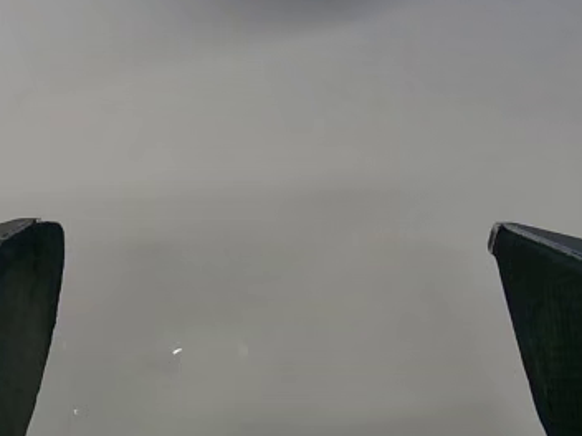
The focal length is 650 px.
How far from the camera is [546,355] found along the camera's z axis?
86 millimetres

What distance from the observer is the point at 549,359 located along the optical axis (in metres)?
0.086

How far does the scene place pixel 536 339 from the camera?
0.089 m

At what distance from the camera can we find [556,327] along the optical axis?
0.084 metres

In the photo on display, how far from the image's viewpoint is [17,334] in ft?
0.252

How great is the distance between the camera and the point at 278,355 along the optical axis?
144mm

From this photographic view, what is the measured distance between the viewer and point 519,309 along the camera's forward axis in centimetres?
9.5
